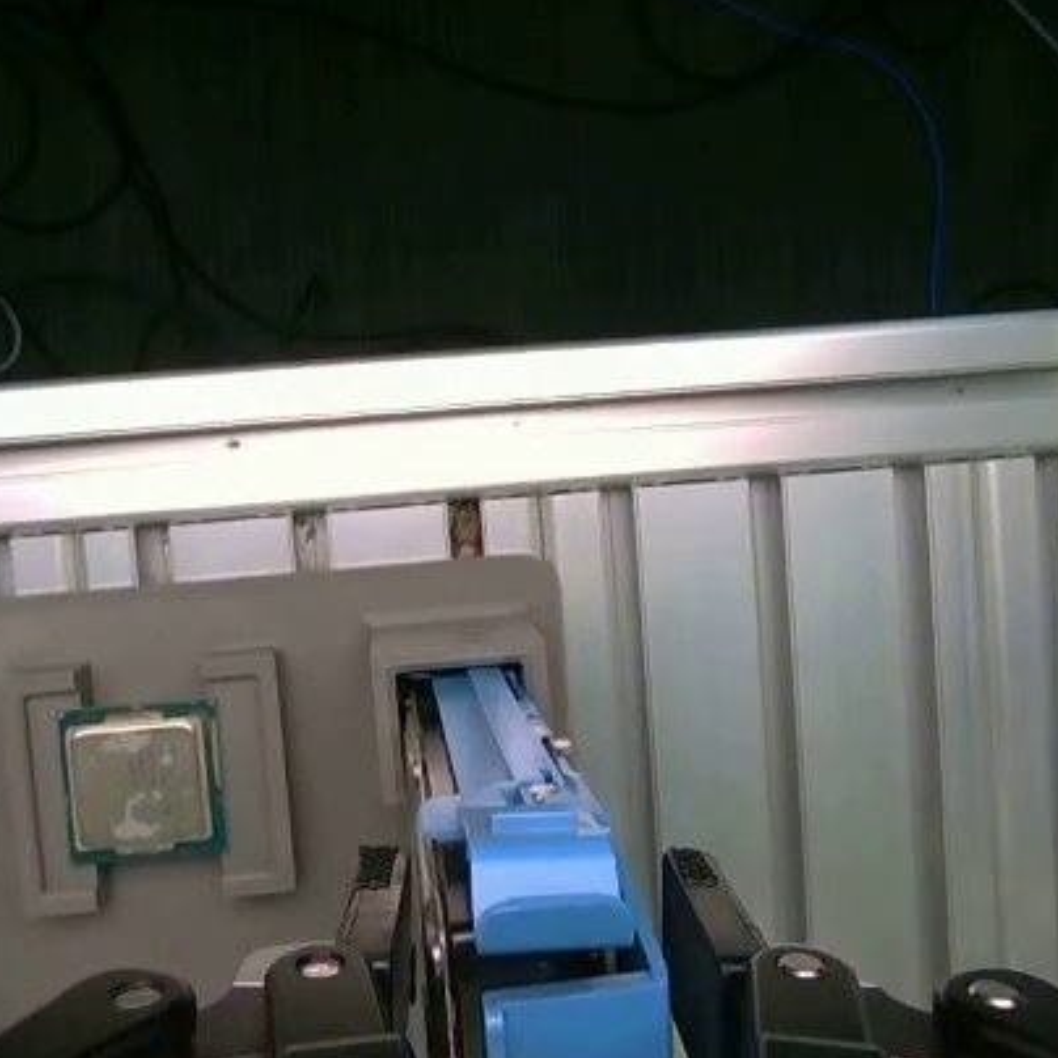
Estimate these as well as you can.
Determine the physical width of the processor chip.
About 3.7 centimeters
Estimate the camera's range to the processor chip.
About 24.6 centimeters
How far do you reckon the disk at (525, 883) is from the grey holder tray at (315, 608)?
About 14.5 centimeters
